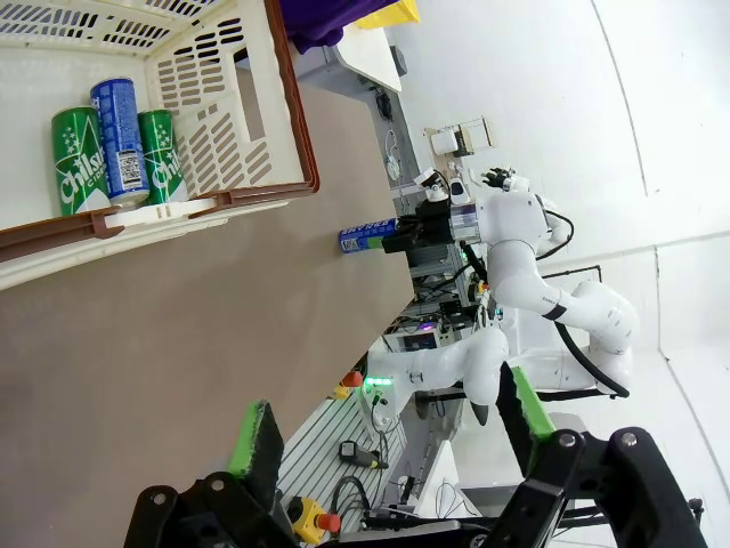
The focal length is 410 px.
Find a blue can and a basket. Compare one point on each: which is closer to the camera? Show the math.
Blue can: pixel (366, 236), depth ~ 83.0 cm
Basket: pixel (178, 48), depth ~ 40.6 cm
Compare the depths: 40.6 < 83.0
Closer: basket
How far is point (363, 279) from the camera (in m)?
0.936
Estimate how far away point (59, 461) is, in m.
0.282
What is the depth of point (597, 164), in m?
3.627
